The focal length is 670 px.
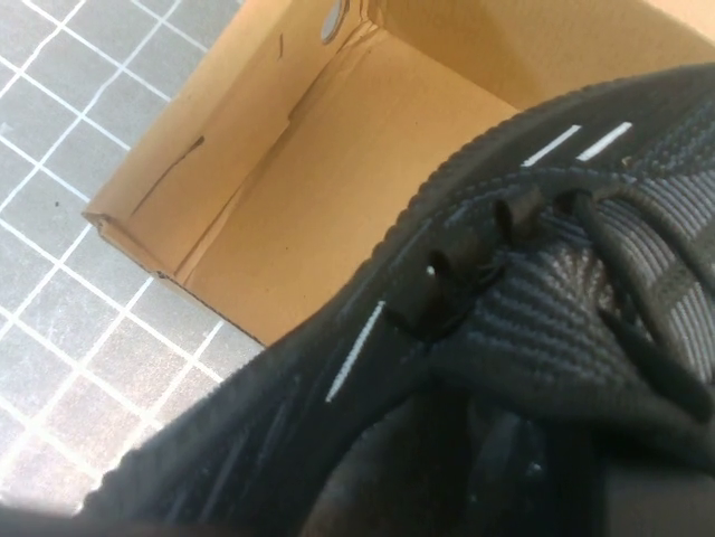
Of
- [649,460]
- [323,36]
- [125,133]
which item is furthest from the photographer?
[125,133]

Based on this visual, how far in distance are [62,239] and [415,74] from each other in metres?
0.233

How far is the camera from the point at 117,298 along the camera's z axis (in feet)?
1.274

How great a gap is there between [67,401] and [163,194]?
0.150 meters

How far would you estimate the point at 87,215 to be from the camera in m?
0.268

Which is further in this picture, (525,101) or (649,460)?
(525,101)

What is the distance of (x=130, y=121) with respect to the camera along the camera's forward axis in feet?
1.352

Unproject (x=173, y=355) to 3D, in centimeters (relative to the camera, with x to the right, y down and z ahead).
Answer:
(-9.9, 4.5, 38.2)

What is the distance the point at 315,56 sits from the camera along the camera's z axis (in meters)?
0.381

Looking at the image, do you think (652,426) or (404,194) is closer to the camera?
(652,426)

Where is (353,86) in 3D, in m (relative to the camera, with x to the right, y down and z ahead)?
(0.003, -0.116, 0.413)

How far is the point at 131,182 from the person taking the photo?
0.272m

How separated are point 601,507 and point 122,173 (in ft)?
0.785

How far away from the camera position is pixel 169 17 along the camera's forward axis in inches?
16.86

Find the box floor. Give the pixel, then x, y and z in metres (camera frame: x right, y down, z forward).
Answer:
[335,168], at (-0.007, -0.065, 0.402)

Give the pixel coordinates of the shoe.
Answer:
(536, 280)

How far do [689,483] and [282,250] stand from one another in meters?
0.326

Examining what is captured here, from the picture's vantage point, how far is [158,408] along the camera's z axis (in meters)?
0.376

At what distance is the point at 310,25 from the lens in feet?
1.112
